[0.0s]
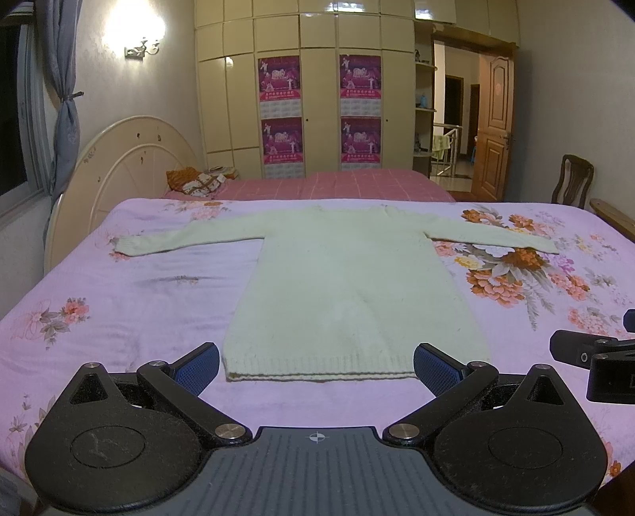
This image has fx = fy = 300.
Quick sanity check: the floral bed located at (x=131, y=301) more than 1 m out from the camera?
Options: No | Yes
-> No
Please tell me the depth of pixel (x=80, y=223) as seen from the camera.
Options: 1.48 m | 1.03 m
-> 1.03 m
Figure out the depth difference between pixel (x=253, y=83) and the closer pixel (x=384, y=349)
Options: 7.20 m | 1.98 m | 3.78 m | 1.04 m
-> 1.98 m
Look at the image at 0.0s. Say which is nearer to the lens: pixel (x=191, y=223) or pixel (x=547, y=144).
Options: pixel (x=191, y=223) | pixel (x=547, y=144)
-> pixel (x=191, y=223)
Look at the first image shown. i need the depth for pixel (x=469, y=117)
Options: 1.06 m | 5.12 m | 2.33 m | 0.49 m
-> 5.12 m
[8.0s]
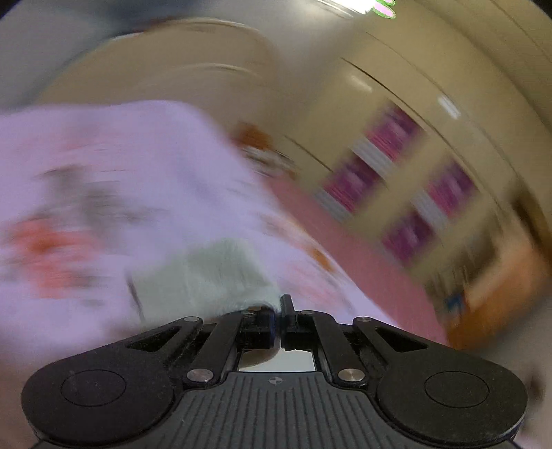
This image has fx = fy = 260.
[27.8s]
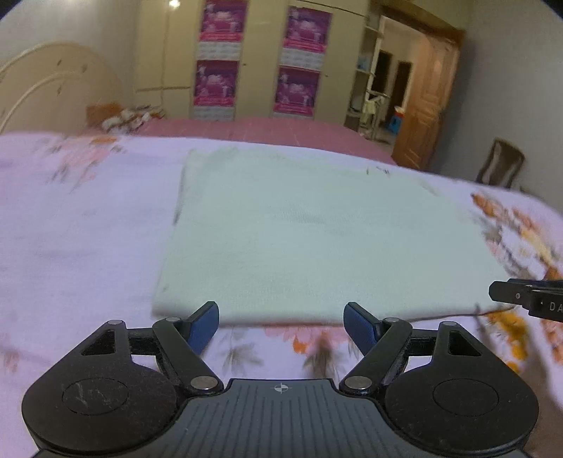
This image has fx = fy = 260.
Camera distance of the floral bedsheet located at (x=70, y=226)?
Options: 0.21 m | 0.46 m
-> 0.21 m
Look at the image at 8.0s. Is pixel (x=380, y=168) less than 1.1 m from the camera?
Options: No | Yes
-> No
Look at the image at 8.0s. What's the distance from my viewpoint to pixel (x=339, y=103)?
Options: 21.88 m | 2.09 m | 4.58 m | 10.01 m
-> 2.09 m
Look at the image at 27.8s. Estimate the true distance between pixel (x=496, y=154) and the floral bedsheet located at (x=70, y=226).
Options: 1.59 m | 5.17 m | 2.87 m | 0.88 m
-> 2.87 m
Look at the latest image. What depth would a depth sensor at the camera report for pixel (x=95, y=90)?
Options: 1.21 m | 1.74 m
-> 1.21 m
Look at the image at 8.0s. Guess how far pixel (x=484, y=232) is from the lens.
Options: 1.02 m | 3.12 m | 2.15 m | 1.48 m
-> 2.15 m
